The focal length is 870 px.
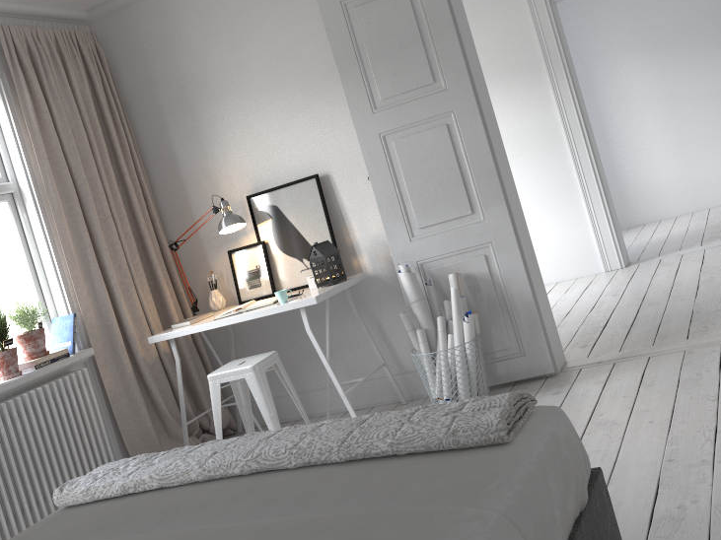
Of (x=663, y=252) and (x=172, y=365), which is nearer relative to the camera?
(x=172, y=365)

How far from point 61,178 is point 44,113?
37cm

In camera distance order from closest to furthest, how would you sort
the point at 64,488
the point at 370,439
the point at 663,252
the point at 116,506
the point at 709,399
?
the point at 370,439 < the point at 116,506 < the point at 64,488 < the point at 709,399 < the point at 663,252

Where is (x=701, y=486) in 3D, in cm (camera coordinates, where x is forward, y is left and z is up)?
(284, -108, -69)

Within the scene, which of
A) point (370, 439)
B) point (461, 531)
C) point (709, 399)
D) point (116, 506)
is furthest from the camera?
point (709, 399)

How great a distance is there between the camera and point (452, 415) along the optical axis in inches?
87.5

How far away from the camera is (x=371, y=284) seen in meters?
5.01

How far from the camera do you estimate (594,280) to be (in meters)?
7.23

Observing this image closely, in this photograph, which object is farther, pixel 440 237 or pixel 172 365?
pixel 172 365

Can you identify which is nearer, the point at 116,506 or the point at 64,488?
the point at 116,506

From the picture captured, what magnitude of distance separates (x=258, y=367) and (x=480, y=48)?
4.20 metres

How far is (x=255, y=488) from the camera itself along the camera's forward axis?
2.22 m

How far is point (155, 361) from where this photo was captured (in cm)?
507

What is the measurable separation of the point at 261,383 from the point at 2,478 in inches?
50.4

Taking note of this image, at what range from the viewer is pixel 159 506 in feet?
7.61

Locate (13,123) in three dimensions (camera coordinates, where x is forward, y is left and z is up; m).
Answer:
(4.67, 1.88, 0.79)

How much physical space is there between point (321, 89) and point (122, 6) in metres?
1.44

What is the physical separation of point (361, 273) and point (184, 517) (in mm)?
2888

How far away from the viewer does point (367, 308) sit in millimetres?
5050

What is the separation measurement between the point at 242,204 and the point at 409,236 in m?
1.13

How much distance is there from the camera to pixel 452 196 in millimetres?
4622

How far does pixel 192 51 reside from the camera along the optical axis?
5.18 meters

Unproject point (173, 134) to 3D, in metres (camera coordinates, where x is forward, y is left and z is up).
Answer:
(5.34, 1.16, 0.84)
